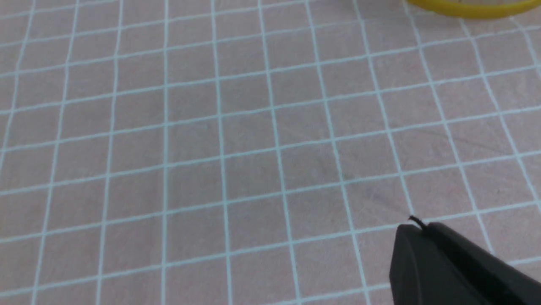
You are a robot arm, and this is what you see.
- foreground pick, the point at (270,16) vs the point at (506,280): the point at (506,280)
- the point at (506,280) distance from the point at (154,30): 39 cm
- camera range to the point at (460,273): 9 cm
- depth at the point at (154,30): 39 cm
- the point at (172,115) to the point at (460,286) depth separation: 27 cm
- range to the point at (443,215): 29 cm
